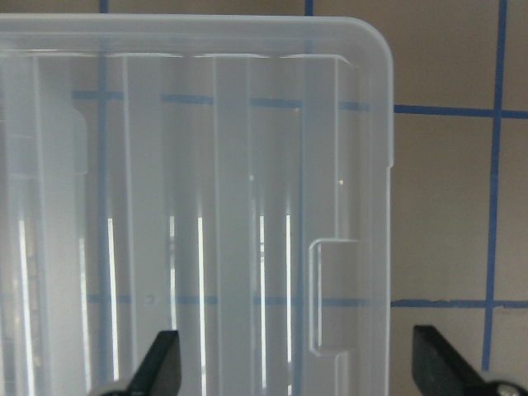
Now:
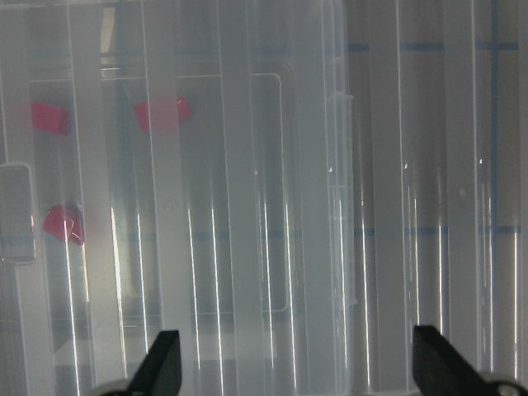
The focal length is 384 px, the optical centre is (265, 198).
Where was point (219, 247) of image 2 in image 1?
out of view
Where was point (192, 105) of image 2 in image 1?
out of view
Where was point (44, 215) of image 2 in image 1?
out of view
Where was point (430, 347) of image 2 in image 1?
on the gripper
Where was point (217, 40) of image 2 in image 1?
out of view
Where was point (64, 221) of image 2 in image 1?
out of view
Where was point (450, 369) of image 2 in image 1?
on the gripper
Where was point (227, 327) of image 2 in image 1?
out of view
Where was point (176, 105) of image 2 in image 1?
out of view
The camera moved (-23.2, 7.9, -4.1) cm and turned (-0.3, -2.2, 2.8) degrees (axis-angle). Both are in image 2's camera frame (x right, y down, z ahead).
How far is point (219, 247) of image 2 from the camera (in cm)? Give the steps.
Same point in image 1: out of view, so can't triangulate
Estimated depth ~ 49.6 cm
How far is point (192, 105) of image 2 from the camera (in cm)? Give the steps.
Same point in image 1: out of view, so can't triangulate
Estimated depth ~ 48.4 cm
